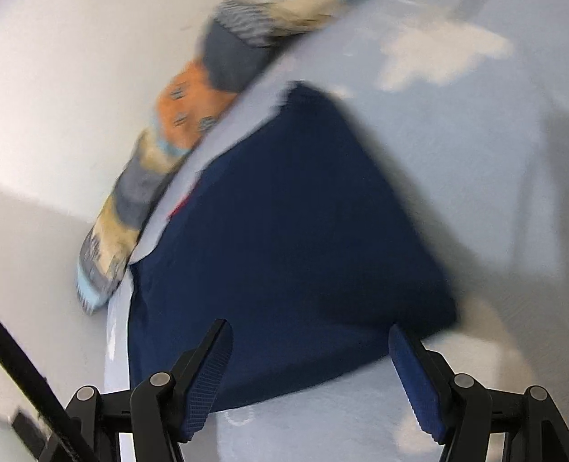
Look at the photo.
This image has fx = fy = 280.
The z-distance from the camera to point x=276, y=206 is 26.6 centimeters.
Point x=323, y=138 appears at a camera distance of 26.0 centimeters.
Of point x=346, y=150 and point x=108, y=392, the one nearer the lens is point x=346, y=150.
From the lens, point x=336, y=386 is about 17.9 centimeters away.
Measured from the camera, point x=114, y=67 is 81.1 centimeters away.
